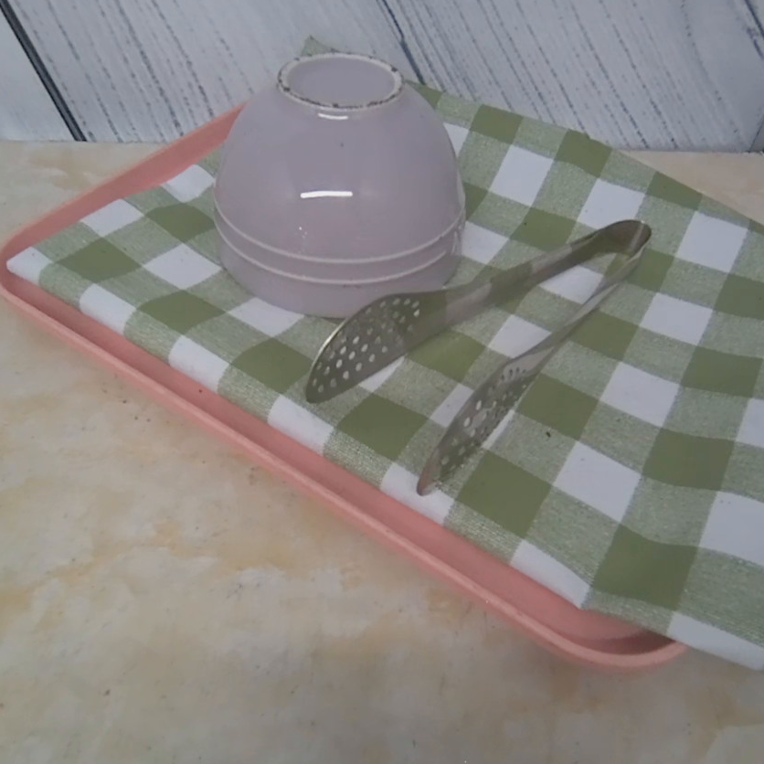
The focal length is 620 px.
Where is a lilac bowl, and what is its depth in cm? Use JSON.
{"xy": [341, 200], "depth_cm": 20.8}
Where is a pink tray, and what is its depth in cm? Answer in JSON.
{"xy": [590, 638], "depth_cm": 17.1}
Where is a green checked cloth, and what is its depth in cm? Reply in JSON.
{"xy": [663, 486], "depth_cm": 19.5}
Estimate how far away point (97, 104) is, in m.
0.35
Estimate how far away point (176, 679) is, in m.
0.17
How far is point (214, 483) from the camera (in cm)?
20.9
